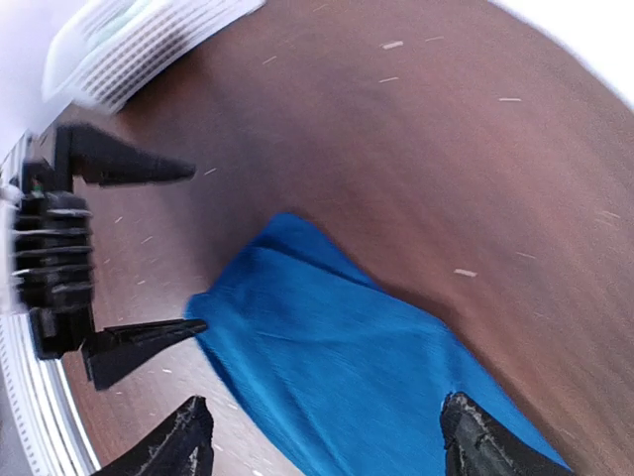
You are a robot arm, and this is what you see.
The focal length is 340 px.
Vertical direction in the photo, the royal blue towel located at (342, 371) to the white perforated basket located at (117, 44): up.
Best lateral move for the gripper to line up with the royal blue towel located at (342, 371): right.
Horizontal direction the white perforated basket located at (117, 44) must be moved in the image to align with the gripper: right.
